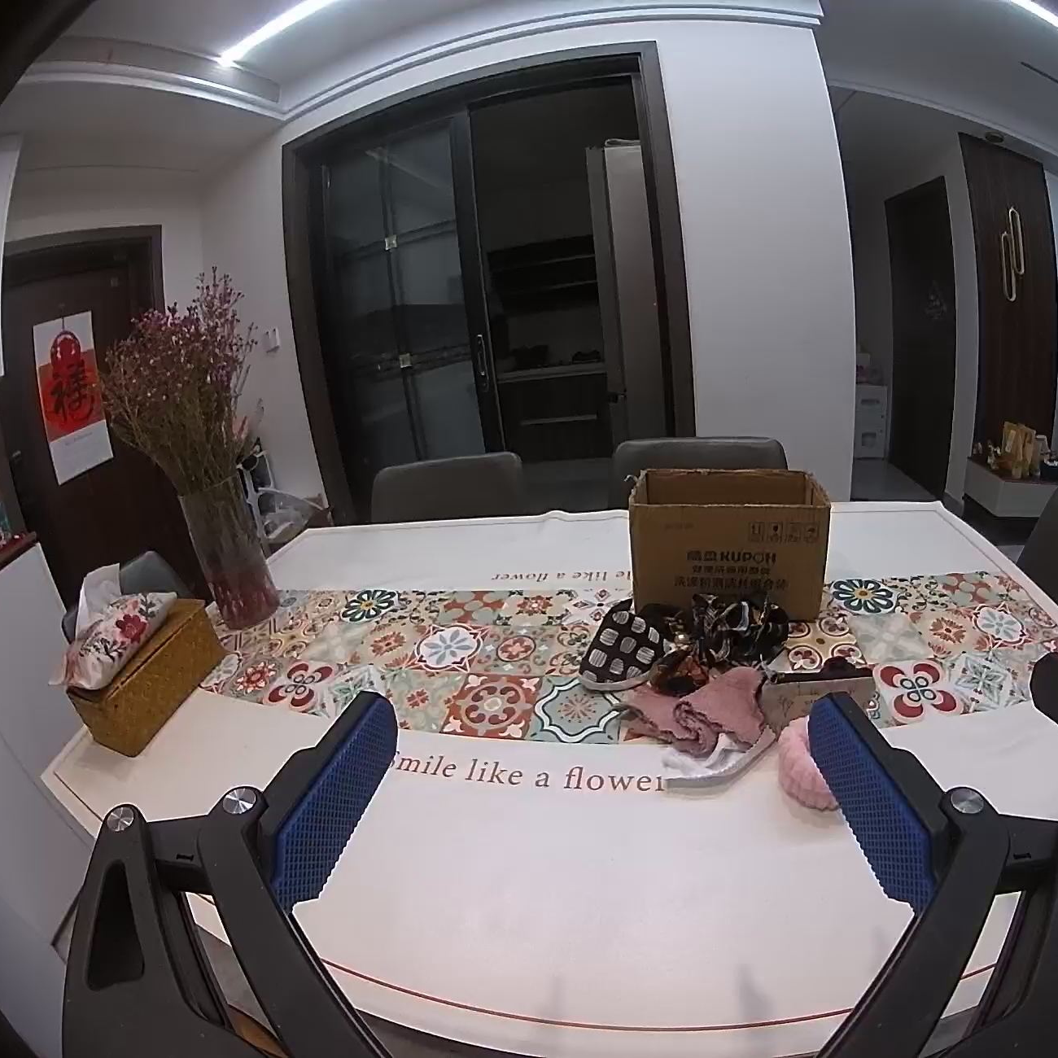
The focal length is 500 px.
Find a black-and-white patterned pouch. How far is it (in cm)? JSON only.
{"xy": [618, 646], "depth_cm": 50.9}
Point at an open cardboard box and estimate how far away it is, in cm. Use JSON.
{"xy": [728, 540], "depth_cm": 55.1}
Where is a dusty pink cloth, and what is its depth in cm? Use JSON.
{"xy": [709, 713], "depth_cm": 42.5}
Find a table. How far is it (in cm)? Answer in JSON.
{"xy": [526, 895], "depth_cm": 30.6}
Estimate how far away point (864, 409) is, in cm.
338.5
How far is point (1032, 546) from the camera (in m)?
0.682
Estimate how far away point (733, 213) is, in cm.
134.2
